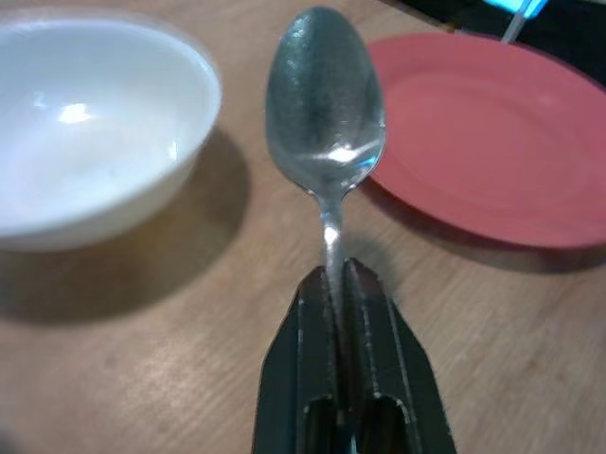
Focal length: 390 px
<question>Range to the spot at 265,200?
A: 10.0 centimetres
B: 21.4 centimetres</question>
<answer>B</answer>
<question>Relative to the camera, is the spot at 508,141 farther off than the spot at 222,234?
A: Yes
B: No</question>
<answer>A</answer>
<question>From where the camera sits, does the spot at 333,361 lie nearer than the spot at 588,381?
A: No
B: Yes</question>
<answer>B</answer>
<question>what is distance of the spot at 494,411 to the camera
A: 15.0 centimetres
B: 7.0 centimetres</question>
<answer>A</answer>
